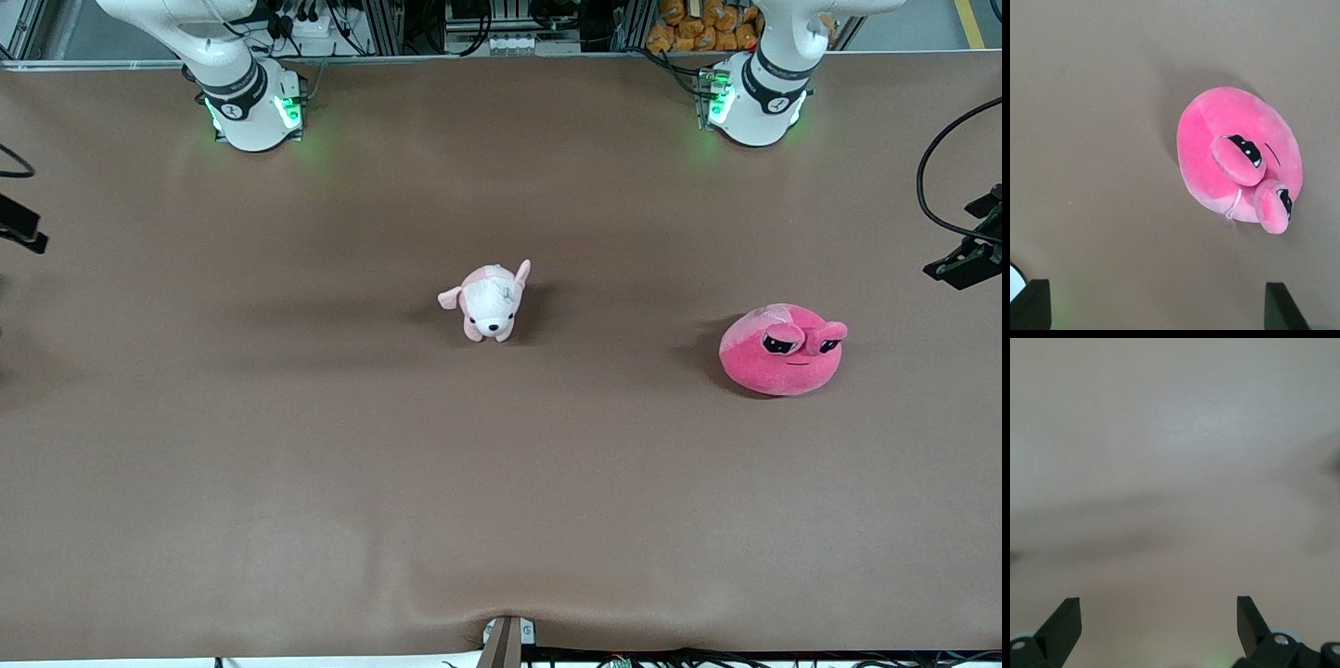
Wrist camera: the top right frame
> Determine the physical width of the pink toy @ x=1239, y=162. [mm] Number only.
171
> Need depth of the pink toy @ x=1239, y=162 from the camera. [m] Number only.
0.364
